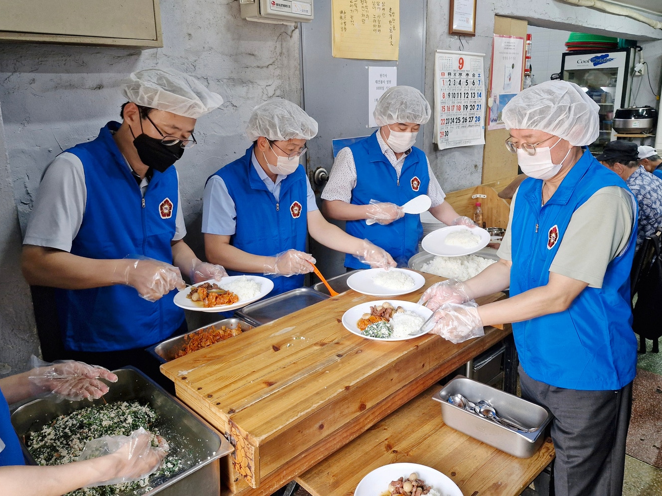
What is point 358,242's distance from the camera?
2685 mm

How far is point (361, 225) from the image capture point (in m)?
2.98

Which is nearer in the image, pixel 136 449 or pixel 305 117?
pixel 136 449

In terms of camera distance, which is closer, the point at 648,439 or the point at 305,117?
the point at 305,117

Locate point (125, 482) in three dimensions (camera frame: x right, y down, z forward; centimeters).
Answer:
(-53, 61, 124)

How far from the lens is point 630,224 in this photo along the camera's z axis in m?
1.57

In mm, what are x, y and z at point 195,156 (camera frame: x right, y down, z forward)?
(-749, -506, 2661)

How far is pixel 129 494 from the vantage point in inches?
47.4

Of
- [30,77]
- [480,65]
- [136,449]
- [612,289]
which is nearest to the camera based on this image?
[136,449]

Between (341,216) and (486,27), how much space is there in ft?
9.28

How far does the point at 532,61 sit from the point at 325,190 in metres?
8.63

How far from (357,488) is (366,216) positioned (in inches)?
68.0

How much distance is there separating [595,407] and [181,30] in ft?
8.28

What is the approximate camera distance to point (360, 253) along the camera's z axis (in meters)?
2.65

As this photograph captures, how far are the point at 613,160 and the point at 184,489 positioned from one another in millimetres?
4527

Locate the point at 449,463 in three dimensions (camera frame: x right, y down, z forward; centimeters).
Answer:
(40, 72, 161)

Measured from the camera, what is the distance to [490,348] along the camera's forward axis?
8.17ft

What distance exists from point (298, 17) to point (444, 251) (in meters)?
1.56

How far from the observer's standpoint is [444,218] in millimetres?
3333

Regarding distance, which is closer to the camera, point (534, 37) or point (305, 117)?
point (305, 117)

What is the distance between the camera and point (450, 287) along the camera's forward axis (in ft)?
6.75

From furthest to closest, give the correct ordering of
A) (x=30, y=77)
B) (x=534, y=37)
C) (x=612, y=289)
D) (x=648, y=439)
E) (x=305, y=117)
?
(x=534, y=37) → (x=648, y=439) → (x=305, y=117) → (x=30, y=77) → (x=612, y=289)

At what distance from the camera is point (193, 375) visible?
152 centimetres
